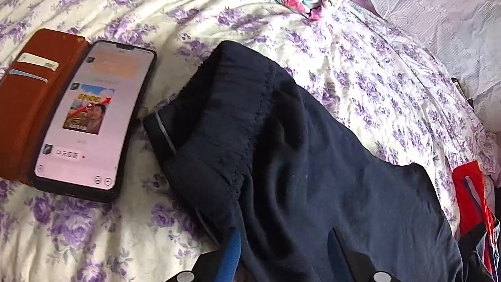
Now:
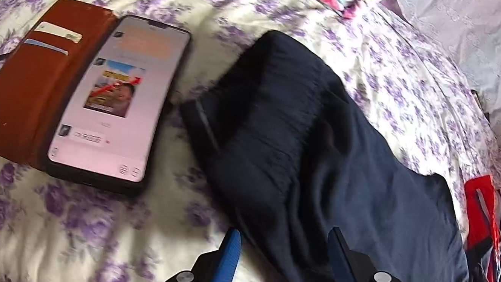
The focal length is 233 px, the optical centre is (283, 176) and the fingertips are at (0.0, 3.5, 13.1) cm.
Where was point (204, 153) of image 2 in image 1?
[162, 160]
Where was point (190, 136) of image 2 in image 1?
[152, 146]
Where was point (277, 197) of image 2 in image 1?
[231, 194]
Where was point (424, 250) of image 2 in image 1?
[408, 240]
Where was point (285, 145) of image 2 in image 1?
[237, 146]
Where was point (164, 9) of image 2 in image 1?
[131, 31]
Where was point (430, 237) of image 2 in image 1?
[413, 226]
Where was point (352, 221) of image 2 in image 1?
[318, 215]
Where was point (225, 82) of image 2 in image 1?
[184, 94]
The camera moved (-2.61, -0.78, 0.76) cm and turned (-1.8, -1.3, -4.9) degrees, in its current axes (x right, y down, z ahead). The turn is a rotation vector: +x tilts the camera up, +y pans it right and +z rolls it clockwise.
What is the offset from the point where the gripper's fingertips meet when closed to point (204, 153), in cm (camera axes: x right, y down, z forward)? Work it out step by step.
In image 1: (162, 160)
Lens distortion: too large to triangulate
Depth by eye ≈ 13.6 cm
Right of the camera ≈ -4.8 cm
Down from the camera ≈ -1.4 cm
Offset = (right, down, depth) − fingertips = (-4.8, -1.4, 13.6) − (0.0, 3.5, 13.1) = (-4.8, -4.9, 0.5) cm
Is that point where the fingertips would close? no
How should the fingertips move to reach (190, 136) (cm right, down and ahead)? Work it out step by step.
In image 1: (152, 146)
Lens distortion: too large to triangulate
Depth by eye ≈ 13.9 cm
Right of the camera ≈ -6.0 cm
Down from the camera ≈ -2.6 cm
Offset = (right, down, depth) − fingertips = (-6.0, -2.6, 13.9) − (0.0, 3.5, 13.1) = (-6.0, -6.1, 0.8) cm
Is that point where the fingertips would close? no
